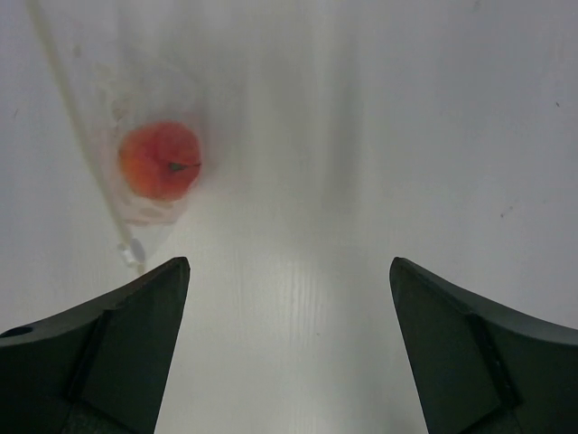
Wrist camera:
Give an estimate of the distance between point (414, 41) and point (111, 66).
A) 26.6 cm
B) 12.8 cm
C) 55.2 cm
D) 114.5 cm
A

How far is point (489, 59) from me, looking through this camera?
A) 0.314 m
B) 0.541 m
A

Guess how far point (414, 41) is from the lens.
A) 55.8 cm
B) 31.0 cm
B

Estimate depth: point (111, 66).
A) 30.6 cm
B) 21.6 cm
A

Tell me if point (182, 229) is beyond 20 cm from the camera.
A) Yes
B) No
A

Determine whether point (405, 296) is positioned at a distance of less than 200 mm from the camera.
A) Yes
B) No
A

